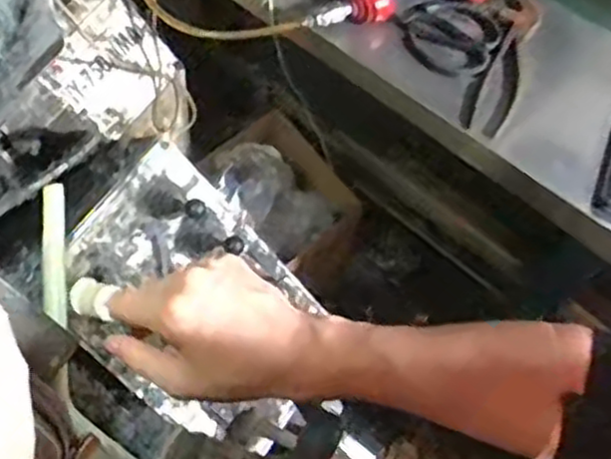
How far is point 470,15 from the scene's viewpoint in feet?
3.103

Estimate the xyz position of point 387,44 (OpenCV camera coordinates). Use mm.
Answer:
(98, -226, 911)

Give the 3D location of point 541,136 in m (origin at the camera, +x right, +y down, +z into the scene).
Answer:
(0.264, -0.106, 0.869)

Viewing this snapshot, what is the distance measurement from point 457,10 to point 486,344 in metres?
0.598

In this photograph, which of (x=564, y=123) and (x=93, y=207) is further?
(x=564, y=123)

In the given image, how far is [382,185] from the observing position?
1.578 m

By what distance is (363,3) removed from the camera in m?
0.917

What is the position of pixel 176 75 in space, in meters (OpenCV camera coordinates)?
(-0.198, -0.238, 1.114)

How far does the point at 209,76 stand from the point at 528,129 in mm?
896

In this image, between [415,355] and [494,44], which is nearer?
[415,355]

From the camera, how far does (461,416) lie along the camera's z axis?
1.486 ft

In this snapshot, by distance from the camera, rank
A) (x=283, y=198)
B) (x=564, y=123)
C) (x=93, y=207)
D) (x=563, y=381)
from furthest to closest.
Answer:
(x=283, y=198), (x=564, y=123), (x=93, y=207), (x=563, y=381)

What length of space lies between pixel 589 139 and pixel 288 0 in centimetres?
39.8

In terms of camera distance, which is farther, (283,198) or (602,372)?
(283,198)

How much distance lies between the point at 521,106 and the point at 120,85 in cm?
55.2

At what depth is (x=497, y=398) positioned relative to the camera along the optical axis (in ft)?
1.482

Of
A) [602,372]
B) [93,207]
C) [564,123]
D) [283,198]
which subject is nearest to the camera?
[93,207]

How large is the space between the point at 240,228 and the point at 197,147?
0.851 meters

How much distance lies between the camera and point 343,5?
898 mm

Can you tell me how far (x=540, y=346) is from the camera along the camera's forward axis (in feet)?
1.531

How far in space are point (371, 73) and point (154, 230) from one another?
330 millimetres

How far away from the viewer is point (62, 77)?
100.2 cm

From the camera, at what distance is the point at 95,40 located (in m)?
1.026
